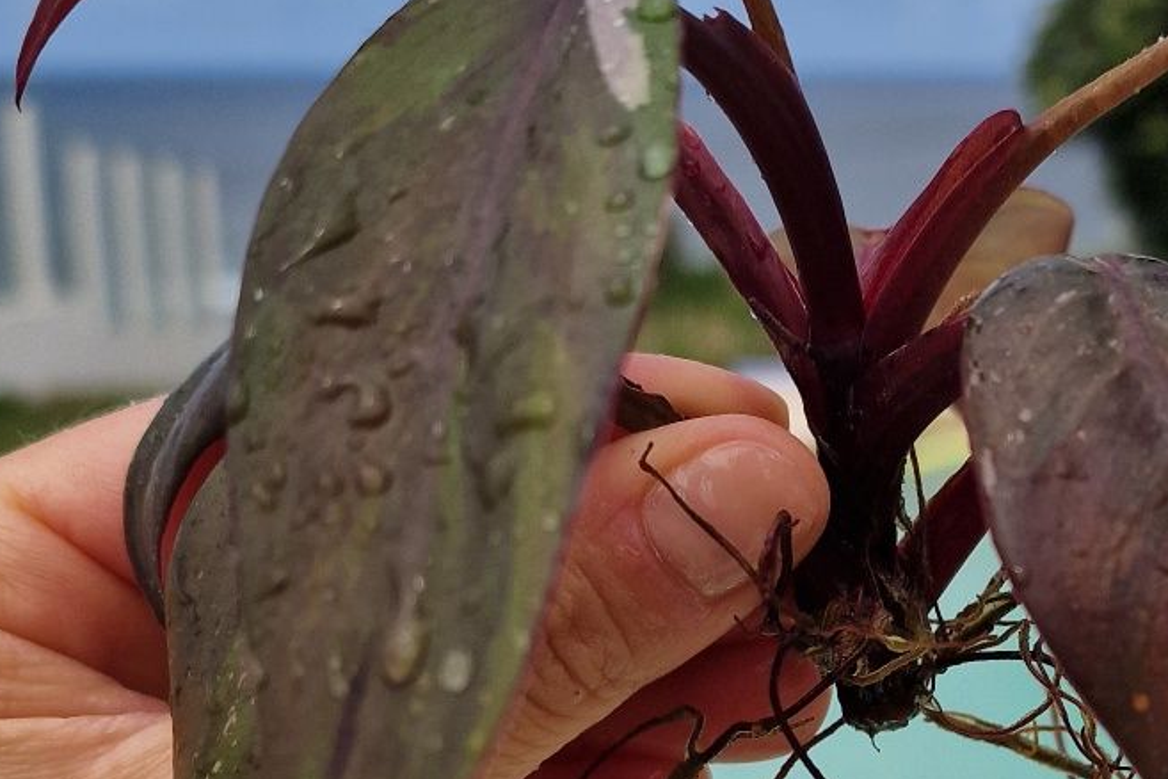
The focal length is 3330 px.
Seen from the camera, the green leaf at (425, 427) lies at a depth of 26.4 cm.
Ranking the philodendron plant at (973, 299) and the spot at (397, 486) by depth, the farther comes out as the philodendron plant at (973, 299).
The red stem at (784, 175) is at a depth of 35.5 cm.
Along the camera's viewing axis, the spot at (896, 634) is 38.1 cm out.
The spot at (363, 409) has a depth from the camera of 26.8 cm.
